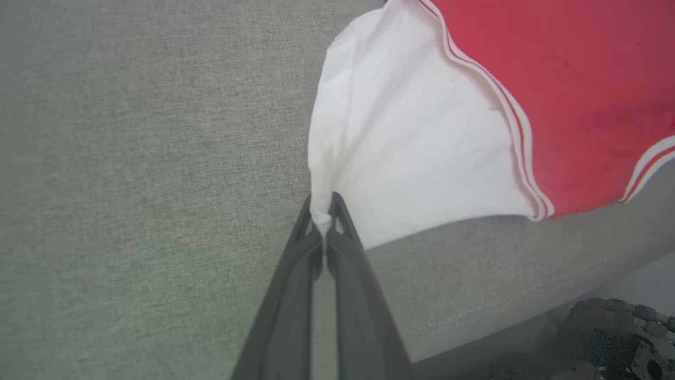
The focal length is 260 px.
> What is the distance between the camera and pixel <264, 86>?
~147 millimetres.
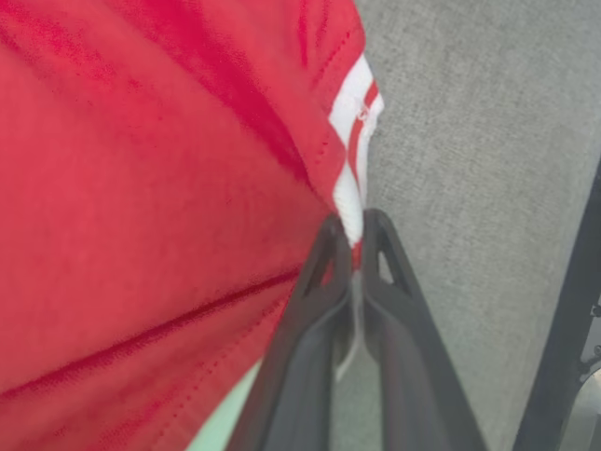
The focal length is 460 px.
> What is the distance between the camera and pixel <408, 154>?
~125 millimetres.
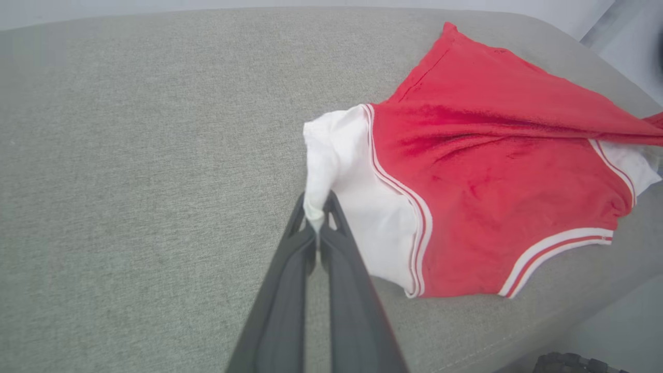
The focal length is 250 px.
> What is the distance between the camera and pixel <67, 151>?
~195 millimetres.
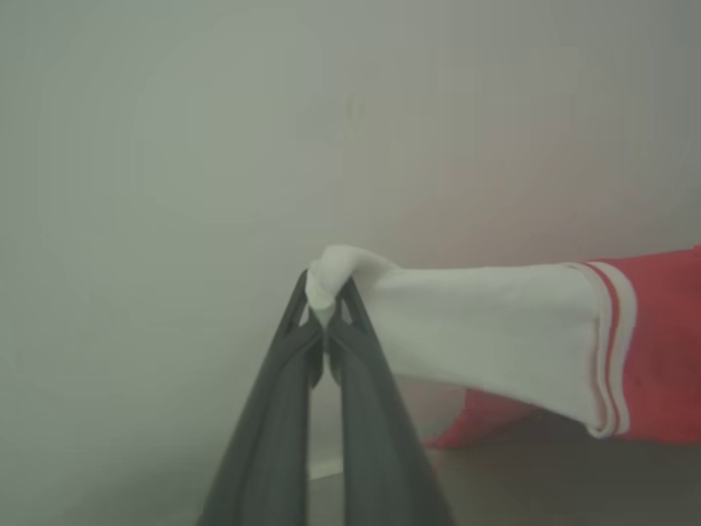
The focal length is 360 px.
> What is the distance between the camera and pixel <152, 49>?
~262 millimetres.
